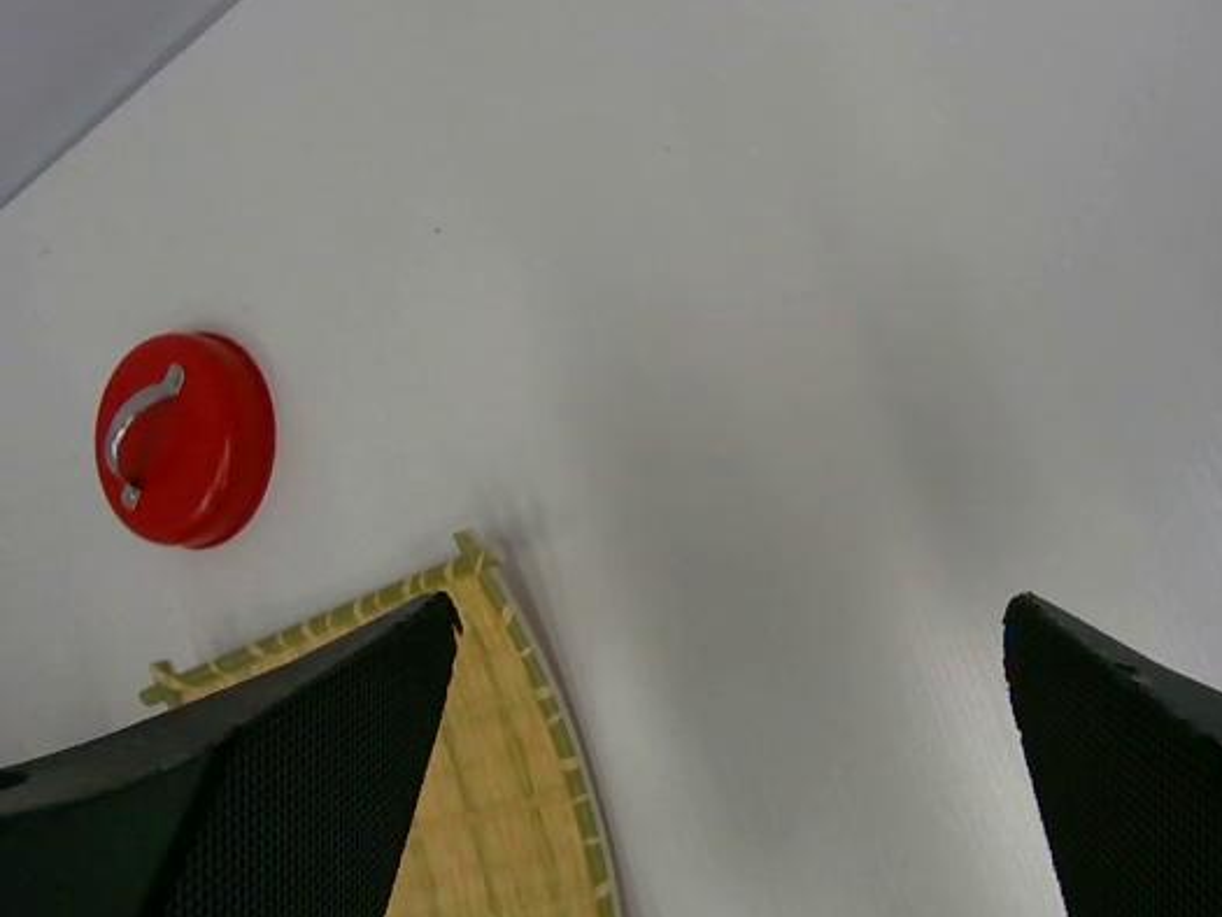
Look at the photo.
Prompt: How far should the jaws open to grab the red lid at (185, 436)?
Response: 8.1 cm

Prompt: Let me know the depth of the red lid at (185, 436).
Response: 43.4 cm

